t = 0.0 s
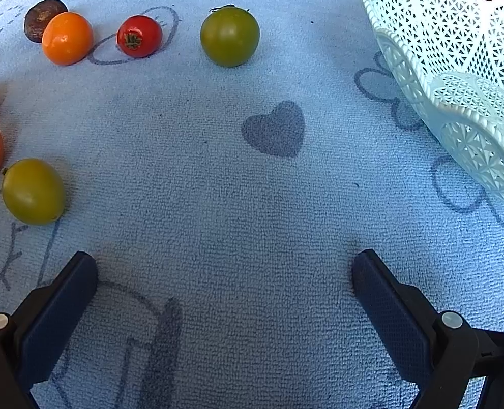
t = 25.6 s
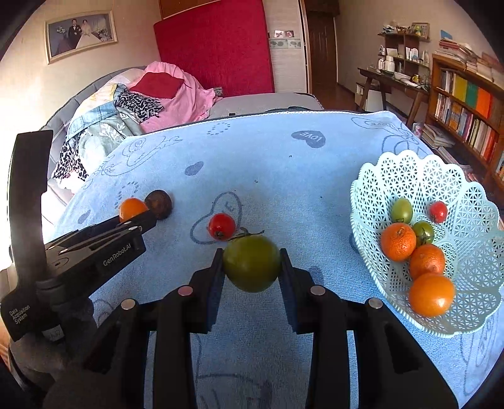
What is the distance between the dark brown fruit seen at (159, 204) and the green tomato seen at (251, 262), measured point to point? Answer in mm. 182 millimeters
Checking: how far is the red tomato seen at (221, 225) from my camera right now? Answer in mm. 195 millimeters
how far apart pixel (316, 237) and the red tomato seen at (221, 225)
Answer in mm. 100 millimeters
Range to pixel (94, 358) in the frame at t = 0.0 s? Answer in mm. 94 millimeters
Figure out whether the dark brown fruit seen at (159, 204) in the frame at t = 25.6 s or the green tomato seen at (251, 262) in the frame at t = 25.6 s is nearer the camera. The green tomato
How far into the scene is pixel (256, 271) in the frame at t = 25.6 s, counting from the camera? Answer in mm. 97 millimeters
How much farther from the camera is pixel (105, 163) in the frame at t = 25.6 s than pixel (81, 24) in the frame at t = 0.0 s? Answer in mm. 243 millimeters
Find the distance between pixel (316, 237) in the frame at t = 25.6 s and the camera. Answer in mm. 193 millimeters
